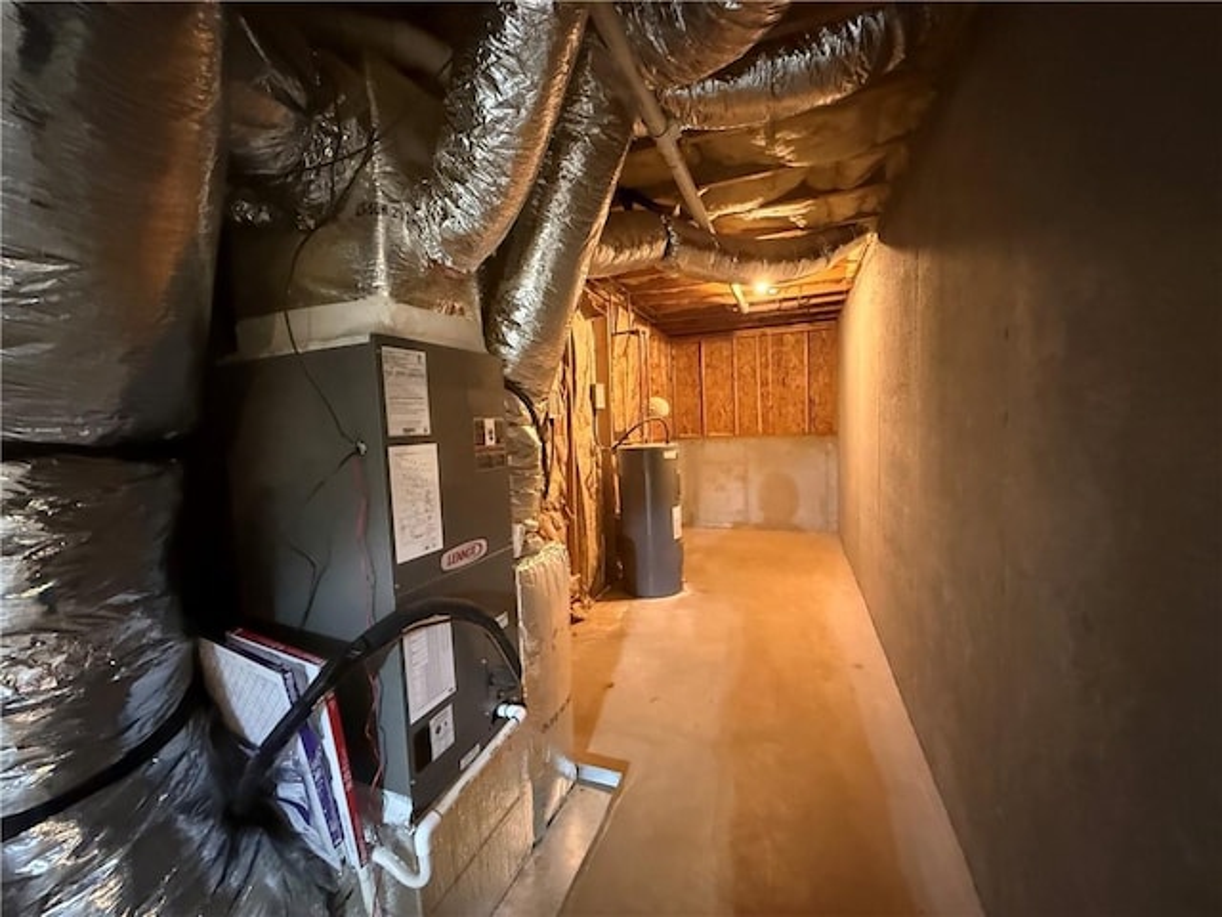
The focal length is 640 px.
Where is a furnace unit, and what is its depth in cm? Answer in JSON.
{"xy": [380, 537], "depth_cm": 148.4}
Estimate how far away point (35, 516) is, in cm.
114.6
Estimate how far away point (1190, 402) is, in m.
1.007
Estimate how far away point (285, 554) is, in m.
1.605
